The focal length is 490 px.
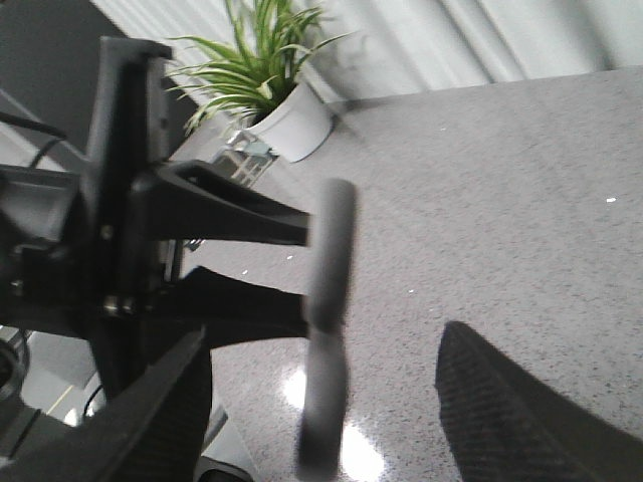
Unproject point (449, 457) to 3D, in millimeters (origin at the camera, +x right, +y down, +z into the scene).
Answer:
(102, 186, 407)

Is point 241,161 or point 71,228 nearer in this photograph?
point 71,228

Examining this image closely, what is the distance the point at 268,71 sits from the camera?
3.391 ft

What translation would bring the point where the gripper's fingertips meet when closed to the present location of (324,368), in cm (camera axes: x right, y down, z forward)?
(-0.1, 0.2, 0.5)

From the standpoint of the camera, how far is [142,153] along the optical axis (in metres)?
0.188

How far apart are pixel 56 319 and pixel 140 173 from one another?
0.067 meters

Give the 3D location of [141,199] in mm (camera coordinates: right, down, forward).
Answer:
(-70, -12, 188)

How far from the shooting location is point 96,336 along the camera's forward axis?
0.199 m

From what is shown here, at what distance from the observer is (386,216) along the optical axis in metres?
0.726

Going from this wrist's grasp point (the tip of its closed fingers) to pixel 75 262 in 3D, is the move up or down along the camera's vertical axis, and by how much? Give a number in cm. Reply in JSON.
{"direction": "up", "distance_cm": 2.0}

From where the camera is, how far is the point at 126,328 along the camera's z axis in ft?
0.663

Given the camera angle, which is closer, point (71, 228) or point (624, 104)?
point (71, 228)

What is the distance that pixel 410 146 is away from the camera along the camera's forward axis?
83.0cm

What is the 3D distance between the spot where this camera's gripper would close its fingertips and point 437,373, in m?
0.026

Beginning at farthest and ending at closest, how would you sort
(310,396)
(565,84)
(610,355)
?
(565,84) > (610,355) > (310,396)

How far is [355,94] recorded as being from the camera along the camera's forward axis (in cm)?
115.0

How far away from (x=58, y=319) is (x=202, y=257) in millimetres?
962

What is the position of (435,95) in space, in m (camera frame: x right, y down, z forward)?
(0.200, -0.245, 0.898)

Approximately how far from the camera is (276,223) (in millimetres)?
194

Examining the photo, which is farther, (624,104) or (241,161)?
(241,161)

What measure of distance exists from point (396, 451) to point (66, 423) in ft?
1.062

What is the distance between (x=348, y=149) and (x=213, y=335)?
82.5cm

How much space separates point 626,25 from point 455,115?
26.4 centimetres

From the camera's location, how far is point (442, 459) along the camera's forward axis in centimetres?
41.0

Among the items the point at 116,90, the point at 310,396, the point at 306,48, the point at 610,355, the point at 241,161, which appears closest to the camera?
the point at 310,396

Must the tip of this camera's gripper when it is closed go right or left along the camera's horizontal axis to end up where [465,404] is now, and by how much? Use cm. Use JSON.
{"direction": "right", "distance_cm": 2.7}

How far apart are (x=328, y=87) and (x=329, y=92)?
0.018 metres
